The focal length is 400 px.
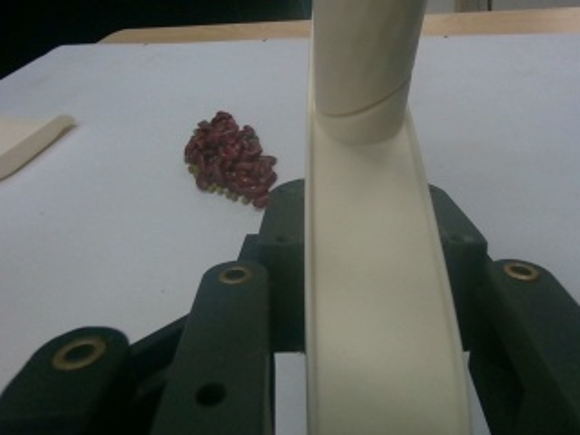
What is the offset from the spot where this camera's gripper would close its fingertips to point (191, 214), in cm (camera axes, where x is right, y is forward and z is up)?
(-8.3, 15.2, 0.8)

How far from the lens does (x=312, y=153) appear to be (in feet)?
0.305

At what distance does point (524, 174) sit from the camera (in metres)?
0.207

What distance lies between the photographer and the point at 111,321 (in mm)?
218

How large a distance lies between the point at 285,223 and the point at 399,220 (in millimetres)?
25

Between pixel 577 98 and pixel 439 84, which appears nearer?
pixel 577 98

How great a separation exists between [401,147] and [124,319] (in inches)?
7.21

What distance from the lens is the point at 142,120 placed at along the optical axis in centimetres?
38.6

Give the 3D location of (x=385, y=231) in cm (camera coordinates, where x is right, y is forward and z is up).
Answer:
(1.9, 7.8, -0.3)

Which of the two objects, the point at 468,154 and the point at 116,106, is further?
the point at 116,106

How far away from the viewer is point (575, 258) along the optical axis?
0.541ft

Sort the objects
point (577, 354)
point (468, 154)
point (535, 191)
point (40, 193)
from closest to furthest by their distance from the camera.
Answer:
point (577, 354)
point (535, 191)
point (468, 154)
point (40, 193)

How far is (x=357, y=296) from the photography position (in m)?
0.071

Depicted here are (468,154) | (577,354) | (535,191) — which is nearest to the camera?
(577,354)

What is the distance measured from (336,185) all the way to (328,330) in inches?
1.28

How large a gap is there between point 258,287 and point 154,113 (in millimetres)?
358

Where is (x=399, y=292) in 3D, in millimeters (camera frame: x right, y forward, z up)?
(20, 71, -14)

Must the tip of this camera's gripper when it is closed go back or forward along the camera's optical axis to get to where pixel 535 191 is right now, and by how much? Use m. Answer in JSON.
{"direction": "forward", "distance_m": 0.086}

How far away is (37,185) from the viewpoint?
34.9 centimetres

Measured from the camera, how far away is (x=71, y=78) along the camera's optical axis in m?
0.530

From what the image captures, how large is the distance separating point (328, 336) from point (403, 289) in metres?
0.016

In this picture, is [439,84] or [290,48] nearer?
[439,84]

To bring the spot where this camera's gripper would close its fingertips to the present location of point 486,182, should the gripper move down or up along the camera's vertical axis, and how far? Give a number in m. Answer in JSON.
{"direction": "up", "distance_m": 0.026}

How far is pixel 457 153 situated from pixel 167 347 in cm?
21.4

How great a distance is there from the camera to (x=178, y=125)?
1.174 feet

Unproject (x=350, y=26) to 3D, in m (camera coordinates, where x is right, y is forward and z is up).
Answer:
(0.012, 0.074, 0.036)

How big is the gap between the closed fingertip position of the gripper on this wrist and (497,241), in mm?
108
